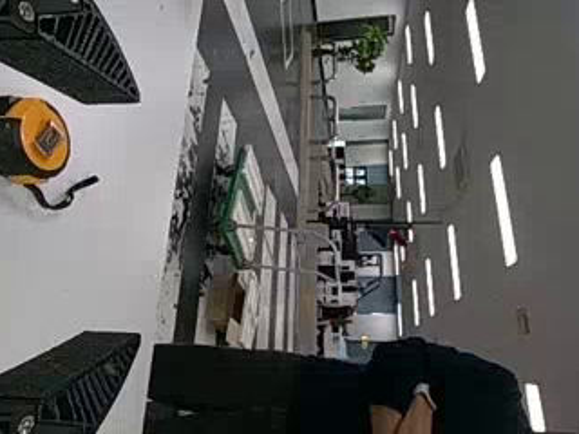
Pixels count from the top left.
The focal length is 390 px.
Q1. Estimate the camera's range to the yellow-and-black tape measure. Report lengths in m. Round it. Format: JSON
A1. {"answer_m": 0.3}

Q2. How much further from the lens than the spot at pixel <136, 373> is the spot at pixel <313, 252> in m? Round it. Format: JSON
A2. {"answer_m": 6.9}

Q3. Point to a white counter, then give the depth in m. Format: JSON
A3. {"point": [67, 281], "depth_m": 0.4}

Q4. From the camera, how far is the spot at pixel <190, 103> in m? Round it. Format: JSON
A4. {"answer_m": 2.6}

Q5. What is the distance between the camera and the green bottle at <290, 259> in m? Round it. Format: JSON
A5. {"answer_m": null}

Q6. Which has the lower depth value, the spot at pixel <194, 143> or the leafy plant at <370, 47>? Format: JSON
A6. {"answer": "spot at pixel <194, 143>"}

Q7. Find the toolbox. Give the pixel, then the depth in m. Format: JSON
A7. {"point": null, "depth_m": null}

